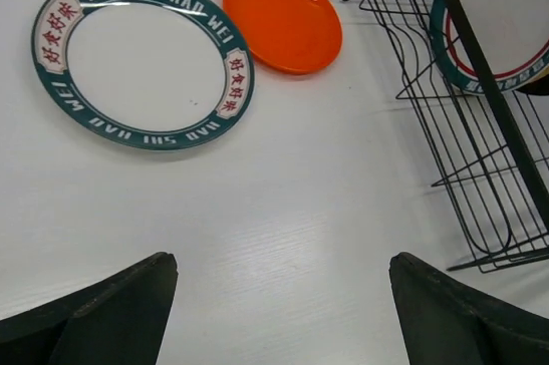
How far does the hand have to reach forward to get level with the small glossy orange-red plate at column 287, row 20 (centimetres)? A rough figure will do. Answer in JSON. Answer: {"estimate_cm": 40}
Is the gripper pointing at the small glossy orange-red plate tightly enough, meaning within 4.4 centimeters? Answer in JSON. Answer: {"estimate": false}
